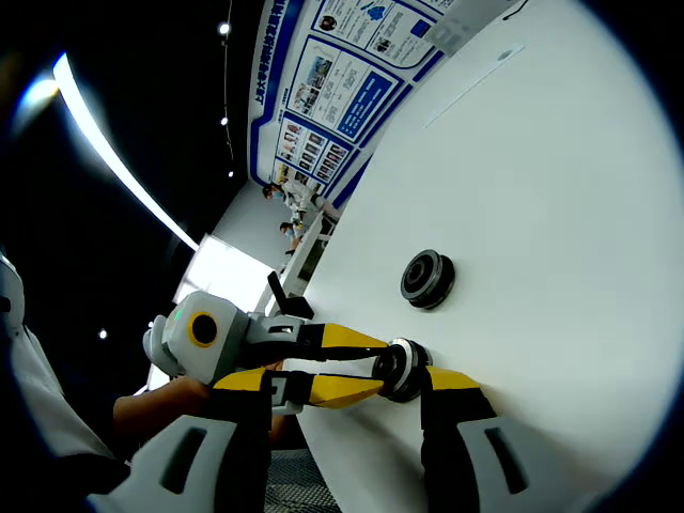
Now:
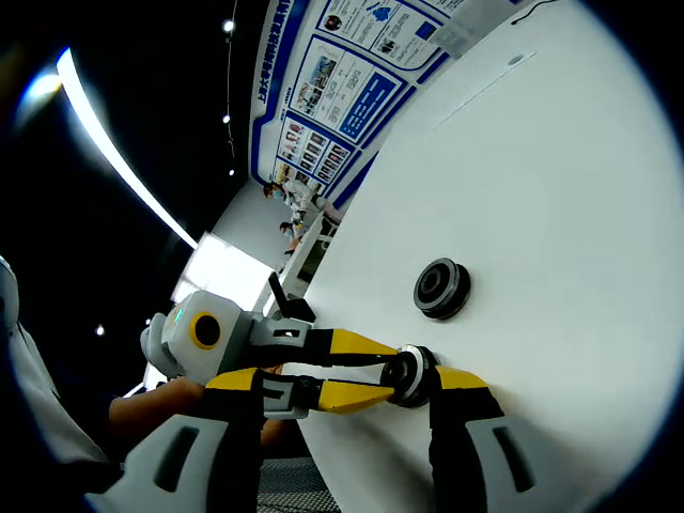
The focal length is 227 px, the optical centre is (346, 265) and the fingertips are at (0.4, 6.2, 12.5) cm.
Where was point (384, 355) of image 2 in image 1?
[373, 348]
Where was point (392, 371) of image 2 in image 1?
[383, 364]
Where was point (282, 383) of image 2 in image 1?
[278, 378]
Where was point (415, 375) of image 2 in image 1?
[404, 368]
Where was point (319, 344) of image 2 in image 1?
[310, 339]
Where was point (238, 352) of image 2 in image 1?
[236, 350]
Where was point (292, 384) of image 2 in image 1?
[285, 379]
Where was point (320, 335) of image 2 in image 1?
[312, 329]
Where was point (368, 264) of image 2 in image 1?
[362, 259]
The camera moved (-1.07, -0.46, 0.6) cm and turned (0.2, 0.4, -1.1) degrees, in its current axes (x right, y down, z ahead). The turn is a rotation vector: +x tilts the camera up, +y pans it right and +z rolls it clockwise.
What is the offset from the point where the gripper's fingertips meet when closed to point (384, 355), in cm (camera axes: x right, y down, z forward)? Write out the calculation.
Same point in image 1: (373, 348)
Lens distortion: too large to triangulate
Depth ~ 13.9 cm
Right of the camera ~ 2.5 cm
Down from the camera ~ 5.9 cm
From the fingertips = (right, down, depth) - fingertips = (2.5, 5.9, 13.9) - (0.4, 6.2, 12.5) = (2.1, -0.3, 1.4) cm
If I closed now, would that point be between the fingertips? maybe
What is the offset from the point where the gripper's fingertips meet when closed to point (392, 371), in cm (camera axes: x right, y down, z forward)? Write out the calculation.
Same point in image 1: (383, 364)
Lens distortion: too large to triangulate
Depth ~ 13.5 cm
Right of the camera ~ 3.0 cm
Down from the camera ~ 7.0 cm
From the fingertips = (right, down, depth) - fingertips = (3.0, 7.0, 13.5) - (0.4, 6.2, 12.5) = (2.6, 0.8, 1.0) cm
If I closed now, would that point be between the fingertips? maybe
